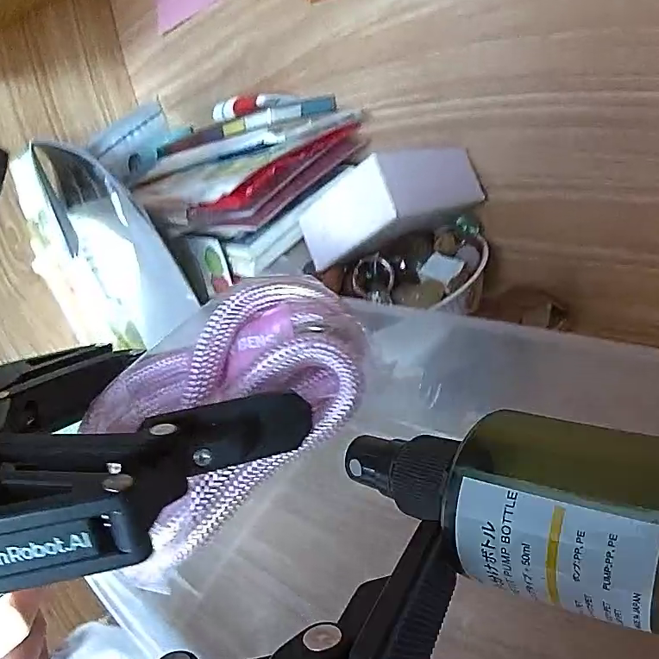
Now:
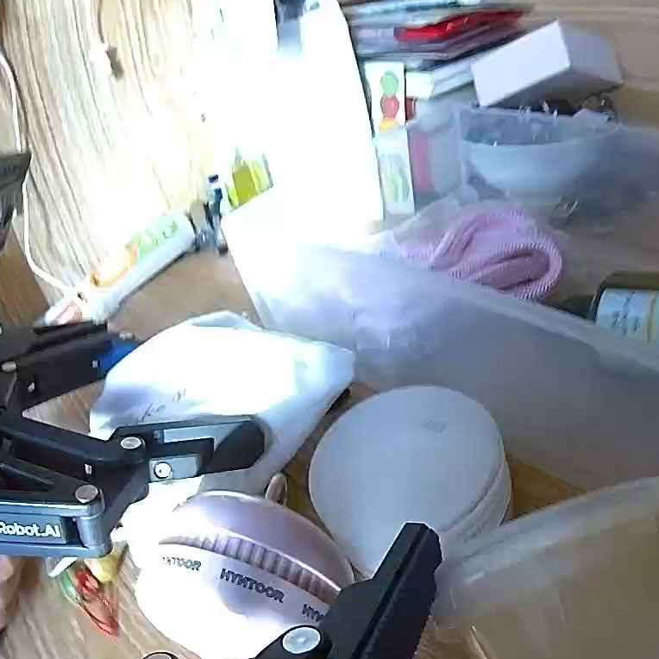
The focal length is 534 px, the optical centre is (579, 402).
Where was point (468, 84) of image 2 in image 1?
[299, 244]
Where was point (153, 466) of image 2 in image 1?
moved
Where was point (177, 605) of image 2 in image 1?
out of view
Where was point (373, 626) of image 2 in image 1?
on the gripper
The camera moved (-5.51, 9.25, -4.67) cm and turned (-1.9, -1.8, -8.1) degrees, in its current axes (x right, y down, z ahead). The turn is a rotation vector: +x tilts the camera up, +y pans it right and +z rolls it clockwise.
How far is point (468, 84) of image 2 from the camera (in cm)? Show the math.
Same point in image 1: (299, 244)
Lens distortion: too large to triangulate
Depth by eye ≈ 30.1 cm
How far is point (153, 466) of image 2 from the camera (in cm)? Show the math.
Same point in image 1: it moved, so can't triangulate
Depth by eye ≈ 11.2 cm
